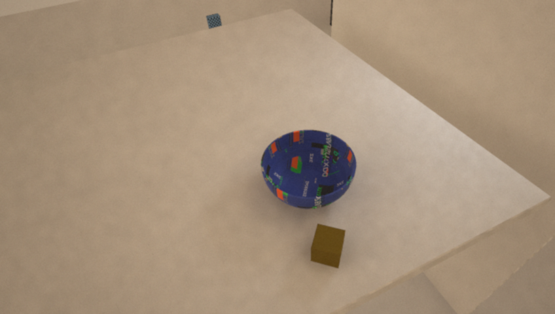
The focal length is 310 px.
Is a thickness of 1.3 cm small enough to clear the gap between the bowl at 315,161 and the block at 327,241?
Yes

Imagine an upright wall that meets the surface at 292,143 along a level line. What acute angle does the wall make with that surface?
15 deg

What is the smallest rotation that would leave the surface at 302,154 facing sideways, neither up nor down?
37 deg

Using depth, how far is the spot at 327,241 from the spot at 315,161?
17.6 cm

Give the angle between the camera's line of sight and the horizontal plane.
45 deg

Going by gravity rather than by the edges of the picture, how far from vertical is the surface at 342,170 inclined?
33 deg

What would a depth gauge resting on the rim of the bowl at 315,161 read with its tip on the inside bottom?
6.3 cm

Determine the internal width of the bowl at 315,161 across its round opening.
14.4 cm

